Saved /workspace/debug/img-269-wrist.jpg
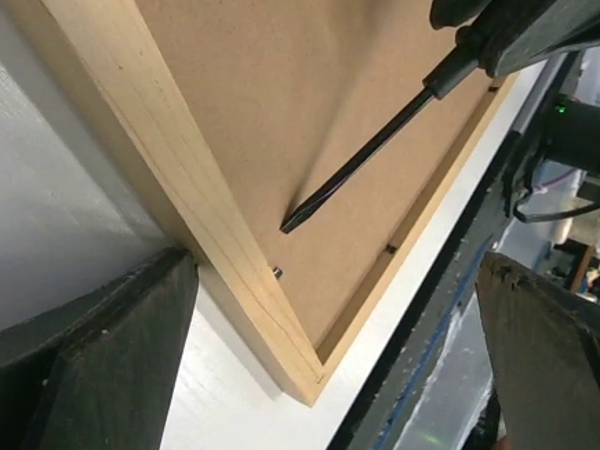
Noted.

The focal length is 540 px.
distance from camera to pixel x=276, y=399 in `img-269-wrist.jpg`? Roughly 240 millimeters from the viewpoint.
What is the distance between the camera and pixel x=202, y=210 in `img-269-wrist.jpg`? Close to 134 millimeters.
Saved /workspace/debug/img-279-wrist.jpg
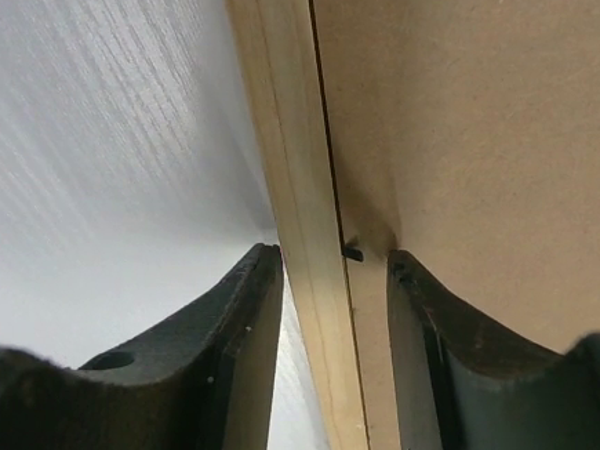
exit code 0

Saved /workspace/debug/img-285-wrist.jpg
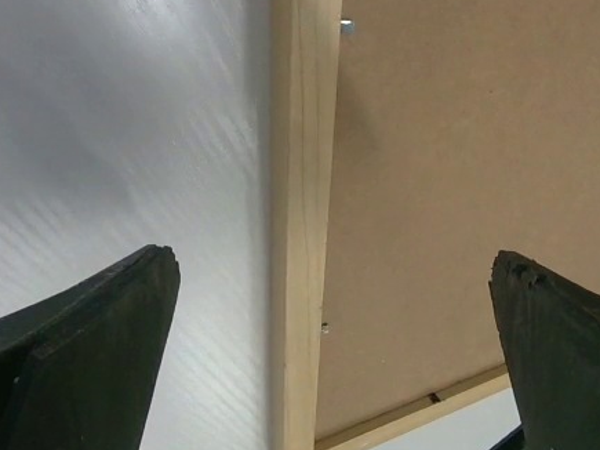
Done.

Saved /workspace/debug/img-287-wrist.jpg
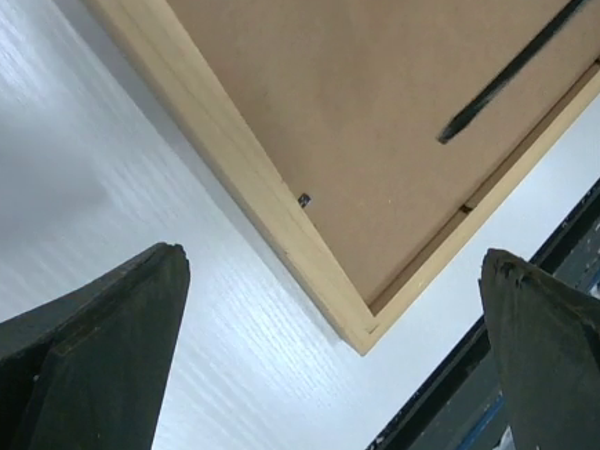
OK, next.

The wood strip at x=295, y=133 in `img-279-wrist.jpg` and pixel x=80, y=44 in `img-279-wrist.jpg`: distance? 48 millimeters or so.
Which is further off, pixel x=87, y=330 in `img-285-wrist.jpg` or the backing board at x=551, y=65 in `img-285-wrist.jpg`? Looks like the backing board at x=551, y=65 in `img-285-wrist.jpg`.
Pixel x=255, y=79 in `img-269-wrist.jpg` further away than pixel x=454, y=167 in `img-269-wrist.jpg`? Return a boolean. False
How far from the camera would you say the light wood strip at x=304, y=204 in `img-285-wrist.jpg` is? Maybe 186 millimeters.
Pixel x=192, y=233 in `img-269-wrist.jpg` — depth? Approximately 135 millimeters.
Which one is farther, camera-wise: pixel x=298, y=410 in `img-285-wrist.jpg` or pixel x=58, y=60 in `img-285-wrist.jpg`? Pixel x=298, y=410 in `img-285-wrist.jpg`, by depth.
